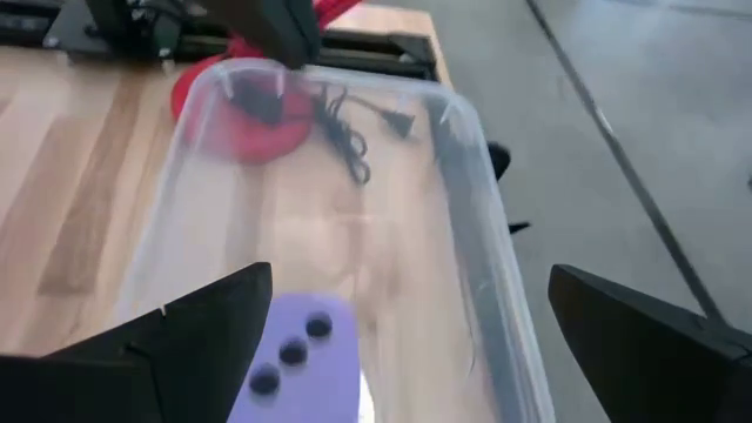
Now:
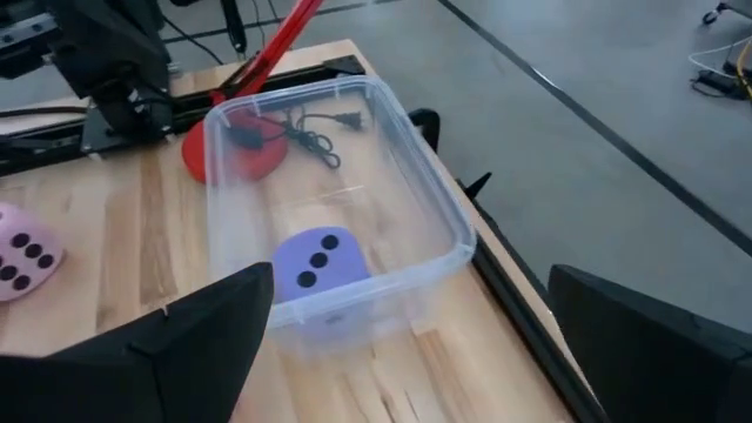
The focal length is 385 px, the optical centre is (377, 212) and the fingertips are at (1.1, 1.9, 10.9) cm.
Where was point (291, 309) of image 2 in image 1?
out of view
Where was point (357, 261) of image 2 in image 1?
[348, 358]
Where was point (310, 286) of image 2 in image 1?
[268, 393]
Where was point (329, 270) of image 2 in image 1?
[303, 377]
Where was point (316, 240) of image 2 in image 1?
[300, 312]
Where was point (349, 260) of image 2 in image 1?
[337, 356]
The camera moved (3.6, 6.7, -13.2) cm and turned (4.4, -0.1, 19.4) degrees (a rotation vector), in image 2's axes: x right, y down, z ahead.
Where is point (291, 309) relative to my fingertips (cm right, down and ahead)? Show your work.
Match in image 1: out of view, so can't triangulate
Depth by eye ≈ 25.0 cm
Right of the camera = (x − centre x) × depth ÷ focal length = (291 − 377) × 25.0 ÷ 385 = -5.6 cm
Down from the camera = (y − centre y) × depth ÷ focal length = (309 − 212) × 25.0 ÷ 385 = 6.3 cm
Offset = (right, down, depth) − fingertips = (-5.6, 6.3, 25.0) − (1.1, 1.9, 10.9) = (-6.7, 4.4, 14.1) cm
Is that point where the fingertips would close? no
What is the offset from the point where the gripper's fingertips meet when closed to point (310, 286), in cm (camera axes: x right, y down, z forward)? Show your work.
Match in image 1: (268, 393)
Lens distortion: small
With the camera's turn undone = (268, 393) rotated by (-4.4, 0.1, -19.4) degrees = (338, 457)
Parallax in y = 457 − 286 = 171 px
Pixels from centre = 457 − 212 = 245 px
Depth = (focal length × move down − pixels from centre × move ahead) ÷ parallax = (385 × 6.7 − 245 × (-13.2)) ÷ 171 = (2579.5 − (-3234)) ÷ 171 = 5813.5 ÷ 171 = 34.0 cm
Right of the camera = (x − centre x) × depth ÷ focal length = (310 − 377) × 34.0 ÷ 385 = -5.9 cm
Down from the camera = (y − centre y) × depth ÷ focal length = (286 − 212) × 34.0 ÷ 385 = 6.5 cm
Offset = (right, down, depth) − fingertips = (-5.9, 6.5, 34.0) − (1.1, 1.9, 10.9) = (-7.0, 4.6, 23.1) cm
Is that point where the fingertips would close? no
